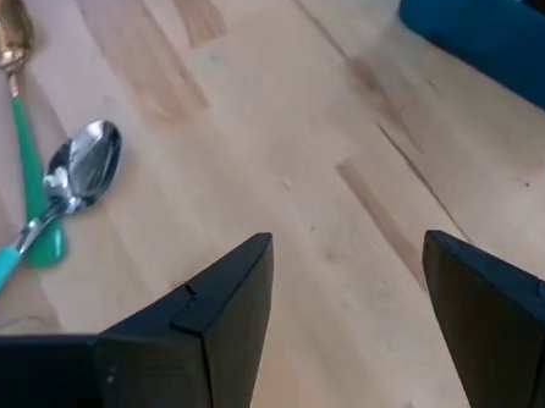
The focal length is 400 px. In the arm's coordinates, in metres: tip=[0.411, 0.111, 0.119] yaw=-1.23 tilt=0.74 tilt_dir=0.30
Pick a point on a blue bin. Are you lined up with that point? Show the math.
Blue bin: pixel (480, 25)
Where the gripper would land if lowered straight down: (331, 301)
Offset right in the image ~ 0.100 m
Offset up in the image ~ 0.176 m
Image right, in the arm's axes = (cos(yaw), sin(yaw)) = (cos(-1.23), sin(-1.23)) = (0.334, -0.942)
Image up, in the arm's axes = (-sin(yaw), cos(yaw)) = (0.942, 0.334)
Move = offset right * image right + offset up * image up = 0.100 * (0.334, -0.942) + 0.176 * (0.942, 0.334) = (0.199, -0.035) m
Target = tip + move = (0.411, 0.111) + (0.199, -0.035) = (0.610, 0.076) m
Distance to move = sqrt(0.199**2 + (-0.035)**2) = 0.202 m
Lined up (within 0.02 m)? 0.202 >= 0.02, so no
